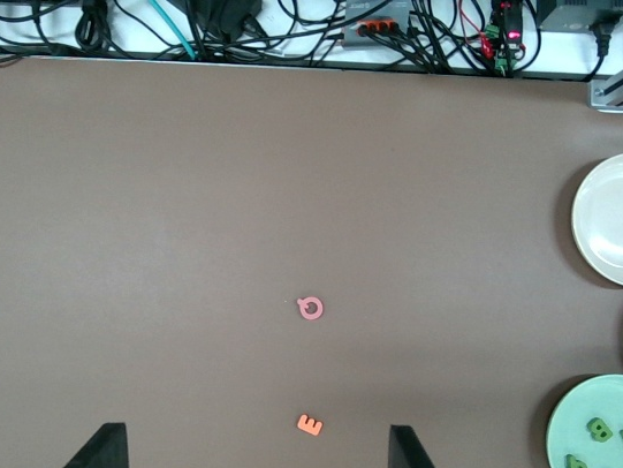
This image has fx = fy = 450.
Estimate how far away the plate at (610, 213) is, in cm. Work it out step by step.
Real size ≈ 17.9 cm
Edge pixels: (611, 158), (611, 279)
Size in the image = 279 − 158 = 121 px
Depth = focal length × real size ÷ size in the image = 450 × 17.9 ÷ 121 = 66.6 cm
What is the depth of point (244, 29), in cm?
67.9
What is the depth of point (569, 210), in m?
0.669
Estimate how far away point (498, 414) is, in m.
0.650
